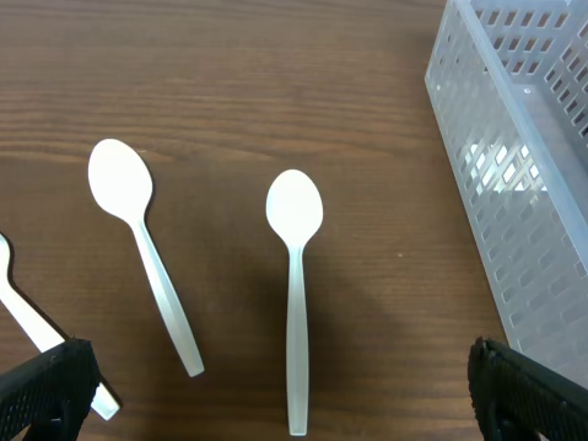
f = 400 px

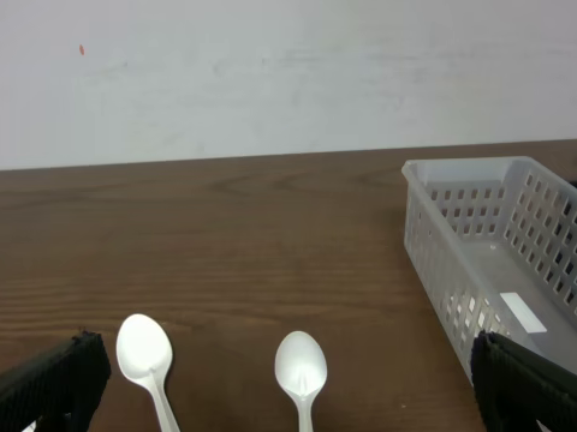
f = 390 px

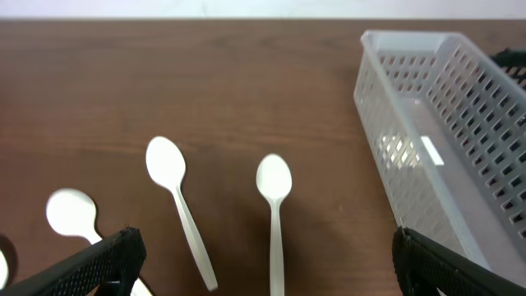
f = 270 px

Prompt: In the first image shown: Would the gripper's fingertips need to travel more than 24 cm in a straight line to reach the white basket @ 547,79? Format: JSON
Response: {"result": true}

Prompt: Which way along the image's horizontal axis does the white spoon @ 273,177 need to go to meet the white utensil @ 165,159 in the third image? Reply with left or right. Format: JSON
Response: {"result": "left"}

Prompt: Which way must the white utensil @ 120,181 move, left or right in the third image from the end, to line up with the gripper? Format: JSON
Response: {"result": "right"}

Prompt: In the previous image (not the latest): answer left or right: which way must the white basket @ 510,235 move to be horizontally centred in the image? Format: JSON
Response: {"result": "left"}

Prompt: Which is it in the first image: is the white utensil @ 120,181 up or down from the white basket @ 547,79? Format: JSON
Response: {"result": "down"}

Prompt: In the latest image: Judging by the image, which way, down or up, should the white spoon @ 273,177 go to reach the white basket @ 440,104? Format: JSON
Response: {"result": "up"}

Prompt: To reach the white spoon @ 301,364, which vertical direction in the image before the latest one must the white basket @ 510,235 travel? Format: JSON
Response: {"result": "down"}

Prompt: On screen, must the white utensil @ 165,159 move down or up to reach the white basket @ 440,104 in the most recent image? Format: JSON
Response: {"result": "up"}

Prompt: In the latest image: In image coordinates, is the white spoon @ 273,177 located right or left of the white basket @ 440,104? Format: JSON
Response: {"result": "left"}

